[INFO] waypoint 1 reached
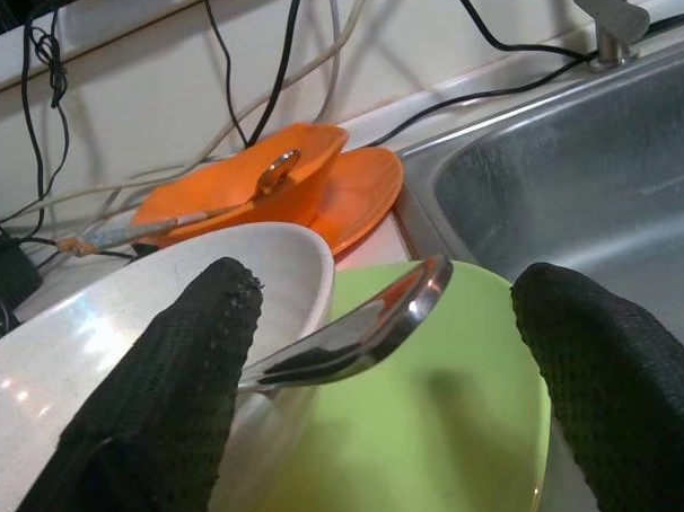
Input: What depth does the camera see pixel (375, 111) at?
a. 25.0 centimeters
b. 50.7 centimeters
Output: b. 50.7 centimeters
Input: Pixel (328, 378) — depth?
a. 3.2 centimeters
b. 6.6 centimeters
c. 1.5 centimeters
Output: b. 6.6 centimeters
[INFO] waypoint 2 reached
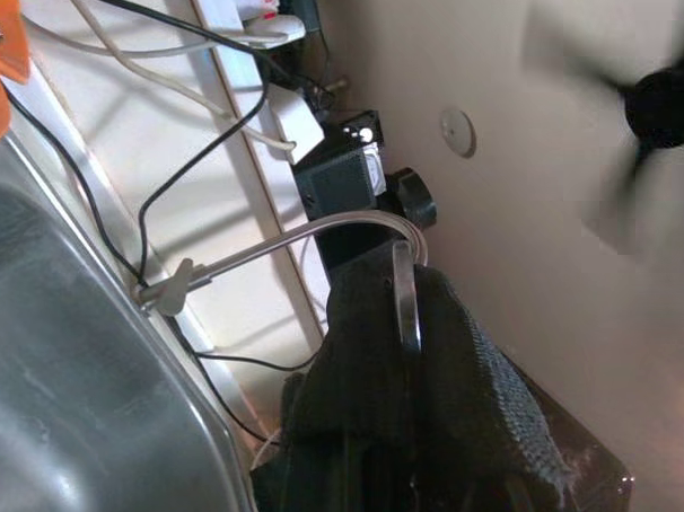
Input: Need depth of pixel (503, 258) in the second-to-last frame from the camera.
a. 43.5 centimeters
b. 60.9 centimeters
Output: a. 43.5 centimeters
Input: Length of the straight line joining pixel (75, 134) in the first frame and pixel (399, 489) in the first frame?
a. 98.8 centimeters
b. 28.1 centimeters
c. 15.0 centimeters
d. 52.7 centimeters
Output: d. 52.7 centimeters
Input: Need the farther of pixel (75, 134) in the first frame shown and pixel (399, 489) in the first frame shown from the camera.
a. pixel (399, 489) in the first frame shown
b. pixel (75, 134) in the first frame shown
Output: b. pixel (75, 134) in the first frame shown
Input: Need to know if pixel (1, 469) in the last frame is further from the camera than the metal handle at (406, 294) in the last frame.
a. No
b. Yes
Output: b. Yes
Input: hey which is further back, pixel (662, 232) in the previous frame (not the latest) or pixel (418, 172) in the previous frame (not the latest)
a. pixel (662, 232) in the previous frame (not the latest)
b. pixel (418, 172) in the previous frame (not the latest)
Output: a. pixel (662, 232) in the previous frame (not the latest)
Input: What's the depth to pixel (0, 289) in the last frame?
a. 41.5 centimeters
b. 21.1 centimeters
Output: a. 41.5 centimeters
